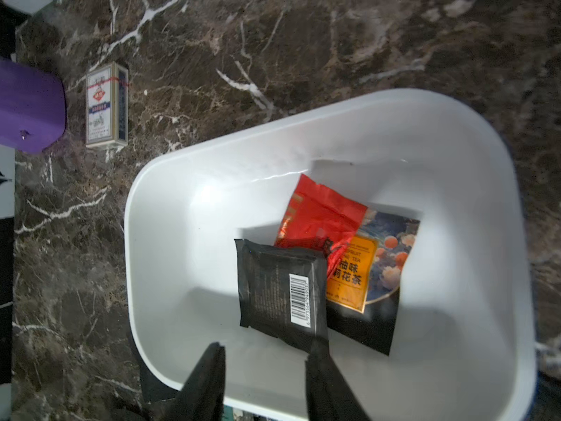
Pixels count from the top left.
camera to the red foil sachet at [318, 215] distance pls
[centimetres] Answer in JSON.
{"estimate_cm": 17.1}
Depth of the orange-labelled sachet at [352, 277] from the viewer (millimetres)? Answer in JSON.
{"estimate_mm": 171}
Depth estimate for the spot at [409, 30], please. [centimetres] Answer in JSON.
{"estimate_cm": 17.5}
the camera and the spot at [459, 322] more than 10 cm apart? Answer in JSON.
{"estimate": true}
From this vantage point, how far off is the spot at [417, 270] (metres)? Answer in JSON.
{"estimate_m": 0.164}
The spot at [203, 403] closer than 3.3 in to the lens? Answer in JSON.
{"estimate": true}
